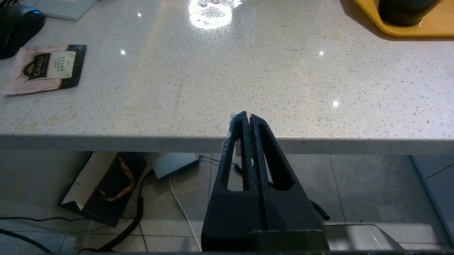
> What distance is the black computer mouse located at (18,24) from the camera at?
34.9 cm
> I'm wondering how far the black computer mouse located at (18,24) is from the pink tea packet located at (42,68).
10.2 cm
